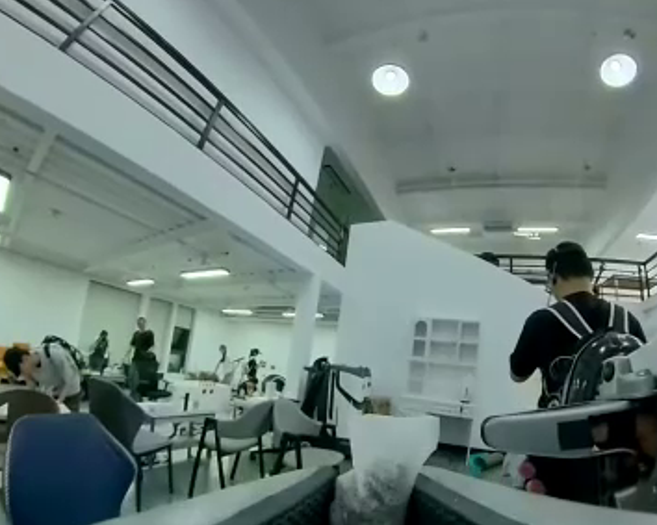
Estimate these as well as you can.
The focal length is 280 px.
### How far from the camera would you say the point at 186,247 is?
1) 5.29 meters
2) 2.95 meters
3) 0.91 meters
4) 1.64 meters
1) 5.29 meters

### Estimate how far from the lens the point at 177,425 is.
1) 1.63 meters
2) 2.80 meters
2) 2.80 meters

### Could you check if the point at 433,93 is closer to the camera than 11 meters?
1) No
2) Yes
2) Yes

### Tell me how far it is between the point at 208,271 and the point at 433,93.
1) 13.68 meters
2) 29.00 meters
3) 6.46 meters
3) 6.46 meters

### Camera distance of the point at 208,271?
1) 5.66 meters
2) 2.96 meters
1) 5.66 meters

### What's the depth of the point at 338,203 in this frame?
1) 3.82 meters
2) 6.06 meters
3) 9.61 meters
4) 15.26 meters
3) 9.61 meters

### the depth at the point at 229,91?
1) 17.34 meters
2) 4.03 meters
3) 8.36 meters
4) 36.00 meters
2) 4.03 meters

